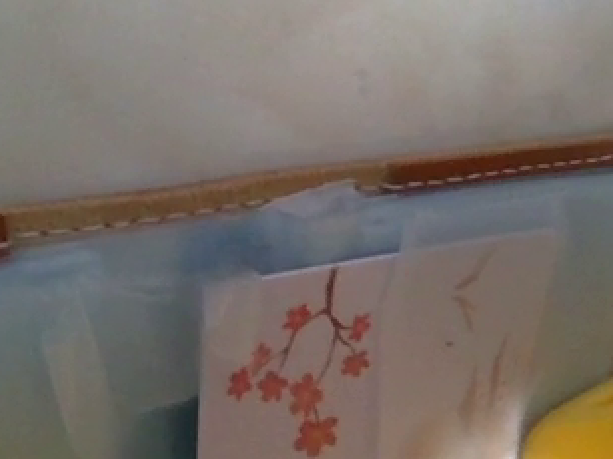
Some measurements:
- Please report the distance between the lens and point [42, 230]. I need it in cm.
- Close to 7.5 cm.
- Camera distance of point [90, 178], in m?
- Point [90, 178] sits about 0.077 m away.
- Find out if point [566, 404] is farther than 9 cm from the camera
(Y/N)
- Y
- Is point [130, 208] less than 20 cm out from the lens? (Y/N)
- Y
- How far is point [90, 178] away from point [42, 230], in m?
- My estimate is 0.007 m.
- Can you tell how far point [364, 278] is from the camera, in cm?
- I'd estimate 8.8 cm.
